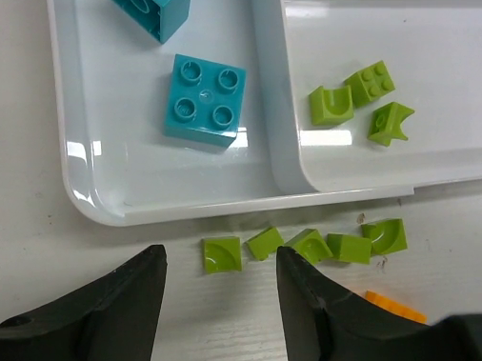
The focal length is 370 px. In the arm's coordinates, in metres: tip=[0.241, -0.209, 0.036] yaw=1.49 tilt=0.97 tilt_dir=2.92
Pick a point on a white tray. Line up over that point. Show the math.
White tray: at (459, 42)
Going straight down, the gripper lands at: (218, 252)
Error right in the picture ≈ 0.135 m
Error up in the picture ≈ 0.115 m
Picture right, in the arm's axes = (cos(yaw), sin(yaw)) = (cos(1.49), sin(1.49)) = (0.081, 0.997)
Picture up, in the arm's axes = (-sin(yaw), cos(yaw)) = (-0.997, 0.081)
Move = error right * picture right + error up * picture up = 0.135 * (0.081, 0.997) + 0.115 * (-0.997, 0.081) = (-0.104, 0.144) m
Target = tip + move = (0.241, -0.209) + (-0.104, 0.144) = (0.137, -0.065) m
Length of the move = sqrt((-0.104)^2 + 0.144^2) = 0.178 m
Lined up to begin with (within 0.02 m)? 0.178 >= 0.02, so no
